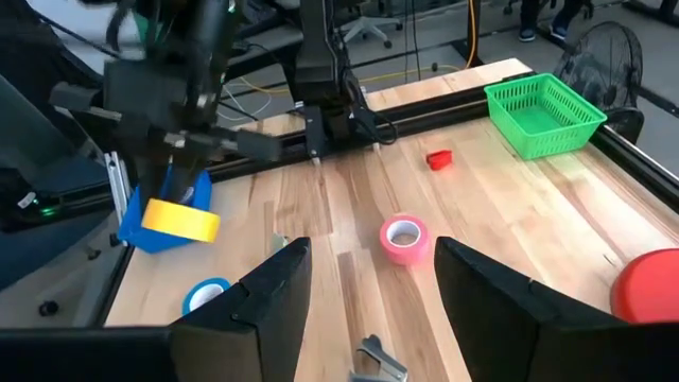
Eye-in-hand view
Suppose a radar at the camera lens pinged once. Would the echo off the blue tape roll at pixel (215, 281) arrive after the echo off the yellow tape roll at pixel (175, 219)?
Answer: yes
From the camera's view, would pushing the yellow tape roll at pixel (175, 219) on its left side make it slide toward the pink tape roll at pixel (404, 224)?
Answer: yes
To slide the blue tape roll at pixel (215, 281) away from the centre of the photo, which side of it should I push, right or left?
Answer: right
A bar sliding in from the right side of the image would reach which one last, the yellow tape roll at pixel (175, 219) or the pink tape roll at pixel (404, 224)?
Answer: the yellow tape roll
Which direction should the yellow tape roll at pixel (175, 219) be pushed, away from the camera or toward the camera, so it ends up the same distance from the lens as the blue tape roll at pixel (215, 281)?
Answer: away from the camera
